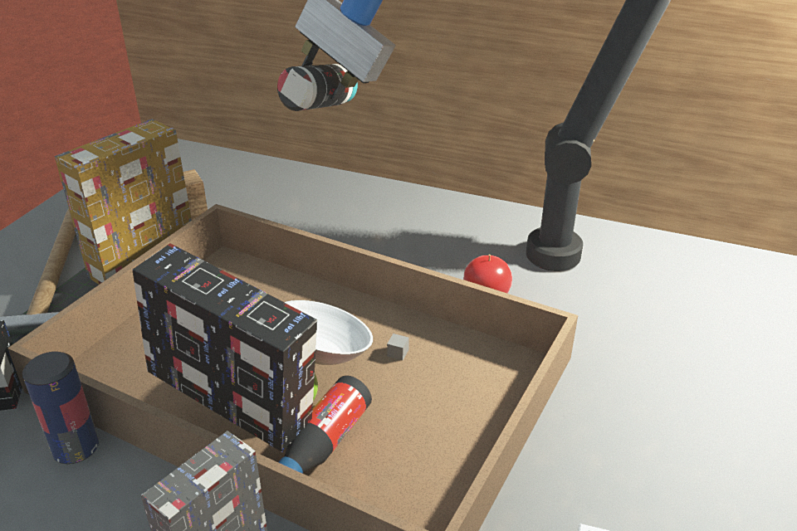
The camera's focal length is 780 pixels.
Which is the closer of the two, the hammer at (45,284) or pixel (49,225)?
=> the hammer at (45,284)
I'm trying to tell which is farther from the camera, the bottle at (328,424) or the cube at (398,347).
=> the cube
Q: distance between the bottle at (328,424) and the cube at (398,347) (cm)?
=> 18.4cm
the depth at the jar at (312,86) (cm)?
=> 109.7cm
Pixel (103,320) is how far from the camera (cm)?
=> 108.3cm
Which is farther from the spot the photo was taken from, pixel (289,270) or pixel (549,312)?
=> pixel (289,270)
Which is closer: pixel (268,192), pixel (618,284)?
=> pixel (618,284)
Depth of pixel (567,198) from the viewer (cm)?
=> 117.2cm
